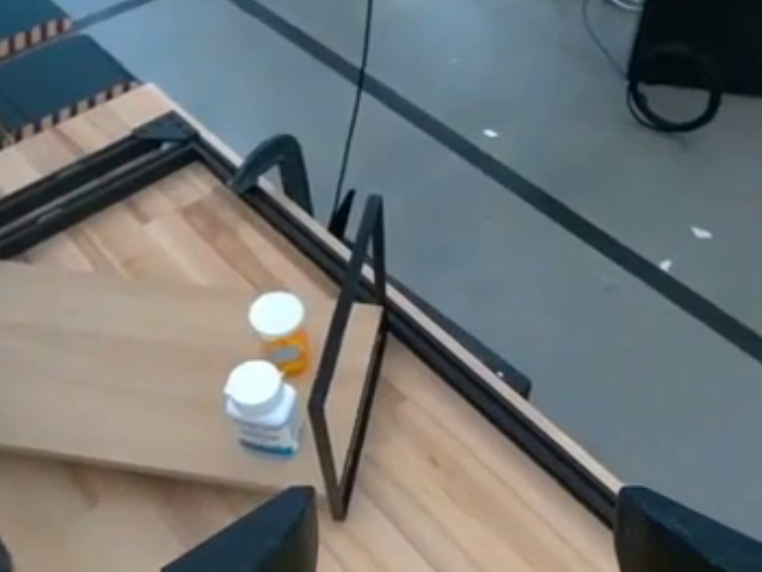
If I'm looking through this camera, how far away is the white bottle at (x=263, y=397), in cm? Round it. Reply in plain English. It's 51 cm away.
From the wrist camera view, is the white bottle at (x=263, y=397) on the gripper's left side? yes
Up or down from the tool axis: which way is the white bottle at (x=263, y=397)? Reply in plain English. Go down.
